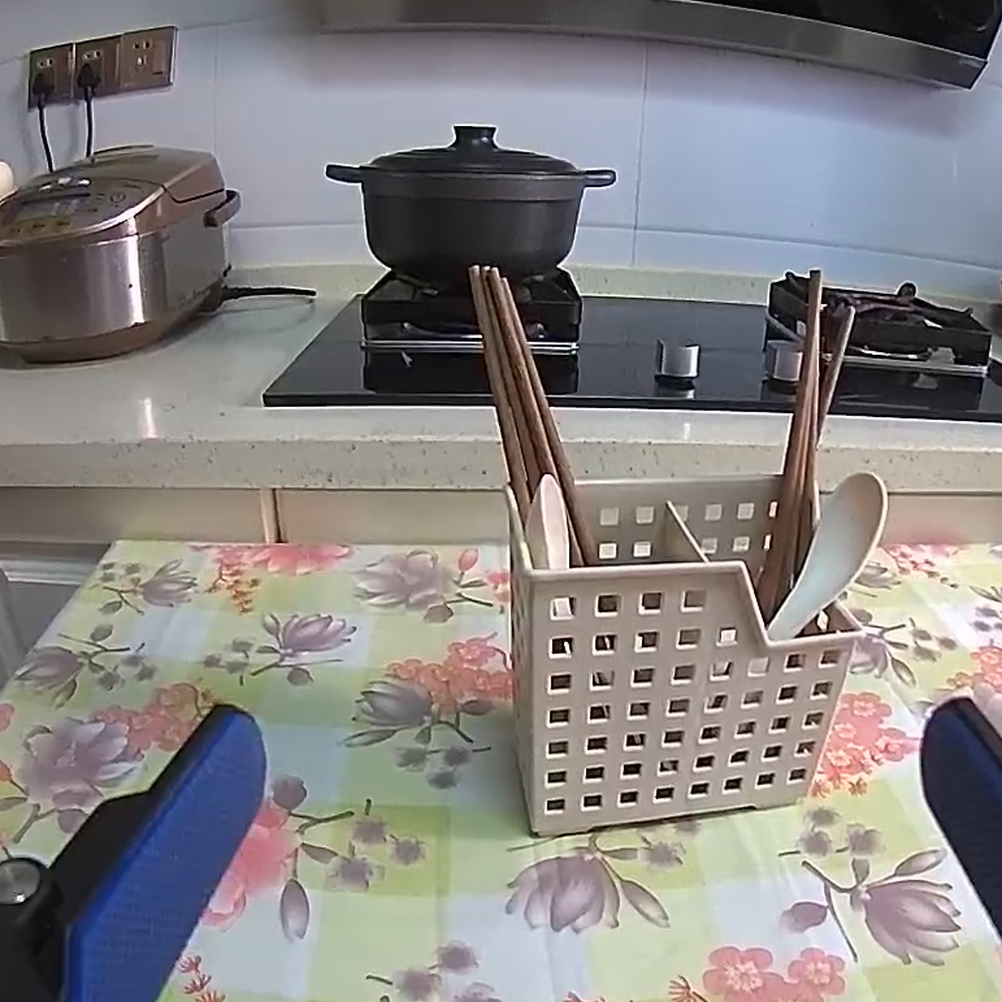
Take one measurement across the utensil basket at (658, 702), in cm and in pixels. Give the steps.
Real size ≈ 15.9 cm
Edges: (669, 484), (699, 814)
Size in pixels = √((699 − 669)² + (814 − 484)²) = 331 px
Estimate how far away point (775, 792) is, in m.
0.368
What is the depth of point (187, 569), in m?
0.550
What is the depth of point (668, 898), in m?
0.322
